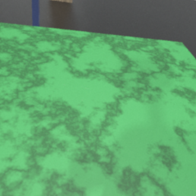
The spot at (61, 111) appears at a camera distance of 26.5 cm.
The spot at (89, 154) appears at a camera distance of 22.6 cm.
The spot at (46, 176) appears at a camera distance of 20.1 cm.
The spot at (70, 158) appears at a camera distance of 21.9 cm.
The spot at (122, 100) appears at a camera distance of 29.9 cm.
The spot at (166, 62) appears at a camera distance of 40.1 cm.
